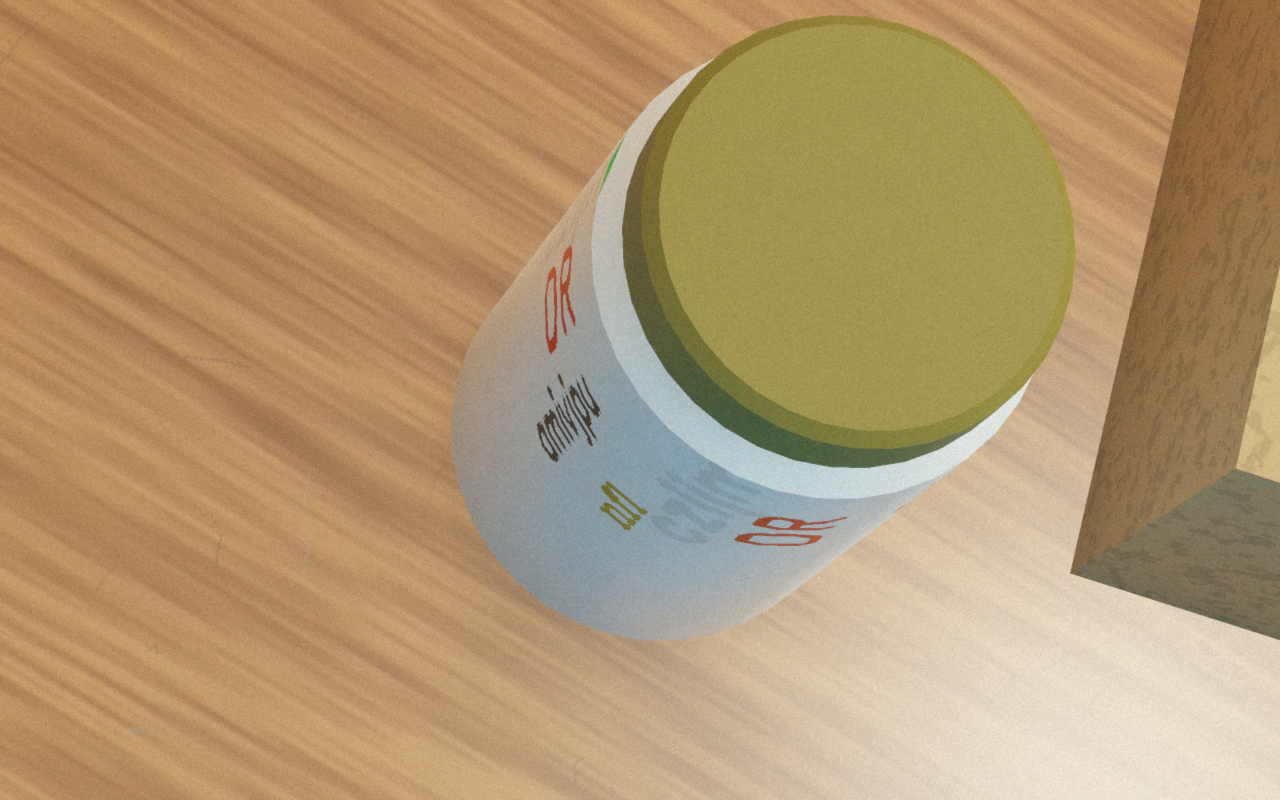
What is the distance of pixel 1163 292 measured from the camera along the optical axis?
2.288 feet

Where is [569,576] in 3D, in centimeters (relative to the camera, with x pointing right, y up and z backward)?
(-1.1, -2.7, -65.2)

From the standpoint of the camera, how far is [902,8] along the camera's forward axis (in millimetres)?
718

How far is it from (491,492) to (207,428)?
4.9 cm

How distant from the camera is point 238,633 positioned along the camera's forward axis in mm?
664

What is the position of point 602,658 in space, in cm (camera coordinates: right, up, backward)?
(-0.6, -4.1, -67.7)

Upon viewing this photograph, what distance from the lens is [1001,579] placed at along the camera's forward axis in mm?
696

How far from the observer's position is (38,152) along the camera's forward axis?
2.217 feet

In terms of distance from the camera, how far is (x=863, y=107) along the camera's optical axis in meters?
0.573

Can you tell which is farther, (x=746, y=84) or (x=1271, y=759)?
(x=1271, y=759)

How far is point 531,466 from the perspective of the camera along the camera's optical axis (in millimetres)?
632

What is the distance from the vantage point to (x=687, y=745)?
26.64 inches

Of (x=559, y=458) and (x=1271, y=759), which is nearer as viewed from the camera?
(x=559, y=458)

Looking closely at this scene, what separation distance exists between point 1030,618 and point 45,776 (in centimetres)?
16.4

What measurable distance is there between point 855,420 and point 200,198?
0.159 metres

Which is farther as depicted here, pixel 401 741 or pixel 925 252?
pixel 401 741

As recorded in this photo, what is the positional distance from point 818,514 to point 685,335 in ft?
0.138
